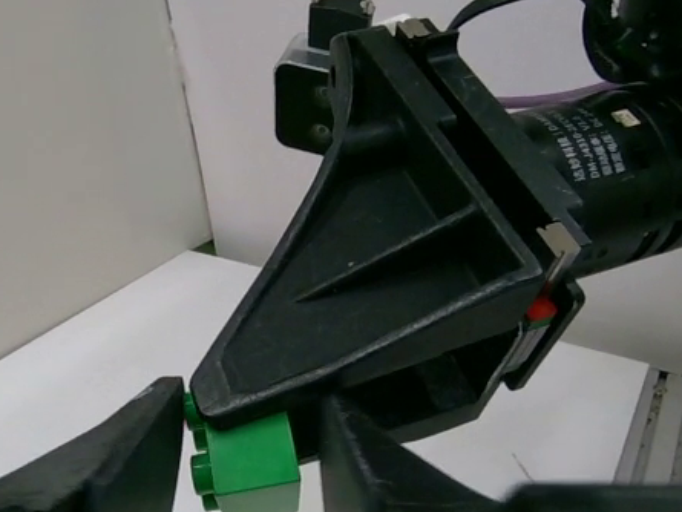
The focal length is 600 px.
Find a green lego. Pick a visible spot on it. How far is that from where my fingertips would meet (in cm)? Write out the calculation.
Where the fingertips would meet: pixel (248, 399), depth ≈ 14.9 cm
Green lego: pixel (244, 468), depth ≈ 13.1 cm
Forward = object depth − fingertip depth = 13.1 − 14.9 = -1.8 cm
Right of the fingertips ≈ 0.0 cm
Down from the fingertips ≈ 1.3 cm
Straight-line distance = √(forward² + right² + down²) = √((-1.8)² + 0.0² + 1.3²) = 2.2 cm
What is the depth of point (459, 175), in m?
0.144
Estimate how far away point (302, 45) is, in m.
0.230
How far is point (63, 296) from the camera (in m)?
0.847
